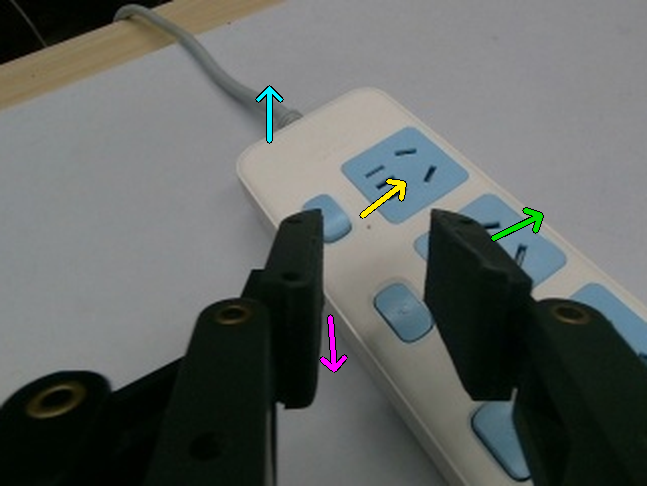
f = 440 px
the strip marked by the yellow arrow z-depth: 150 mm
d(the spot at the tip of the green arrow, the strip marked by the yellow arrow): 61 mm
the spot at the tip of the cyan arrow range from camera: 236 mm
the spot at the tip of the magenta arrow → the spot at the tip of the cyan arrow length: 156 mm
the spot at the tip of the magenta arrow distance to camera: 149 mm
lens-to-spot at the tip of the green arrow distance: 168 mm
